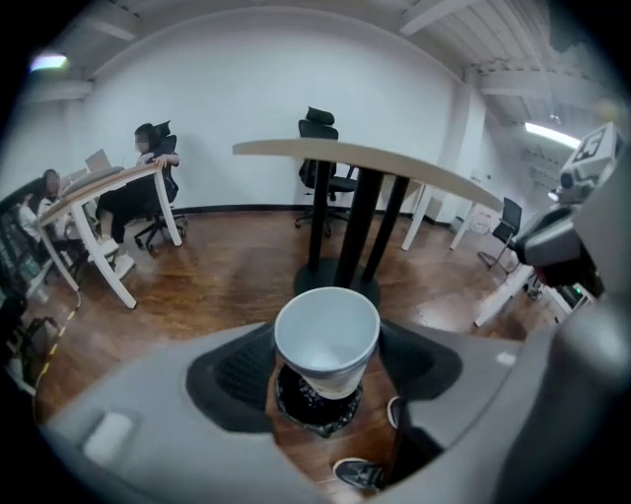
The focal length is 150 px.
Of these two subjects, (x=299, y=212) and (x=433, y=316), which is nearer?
(x=433, y=316)

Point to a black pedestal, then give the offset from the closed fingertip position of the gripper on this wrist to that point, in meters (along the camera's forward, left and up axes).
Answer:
(339, 280), offset (0.452, -0.066, -0.059)

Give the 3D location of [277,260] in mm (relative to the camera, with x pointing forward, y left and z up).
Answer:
(991, 291, -65)

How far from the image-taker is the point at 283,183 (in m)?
1.55

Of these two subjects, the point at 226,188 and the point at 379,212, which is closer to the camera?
the point at 226,188

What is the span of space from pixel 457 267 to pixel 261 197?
2.35m

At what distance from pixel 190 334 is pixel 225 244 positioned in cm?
72.9

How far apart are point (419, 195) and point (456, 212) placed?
1.10m

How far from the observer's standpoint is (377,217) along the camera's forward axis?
199.6 centimetres

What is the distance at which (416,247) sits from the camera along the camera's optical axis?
1.48 m

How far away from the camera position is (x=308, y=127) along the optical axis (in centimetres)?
110.3

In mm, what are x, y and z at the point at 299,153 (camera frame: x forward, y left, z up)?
(159, 25, 118)

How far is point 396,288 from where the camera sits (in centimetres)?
93.9

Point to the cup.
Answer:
[326,335]

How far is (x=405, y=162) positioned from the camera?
0.13 m

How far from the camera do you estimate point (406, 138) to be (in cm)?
143.3

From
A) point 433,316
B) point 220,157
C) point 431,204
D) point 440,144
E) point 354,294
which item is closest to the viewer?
point 354,294

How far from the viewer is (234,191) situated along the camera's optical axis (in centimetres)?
147.0

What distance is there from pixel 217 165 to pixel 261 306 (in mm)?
1526
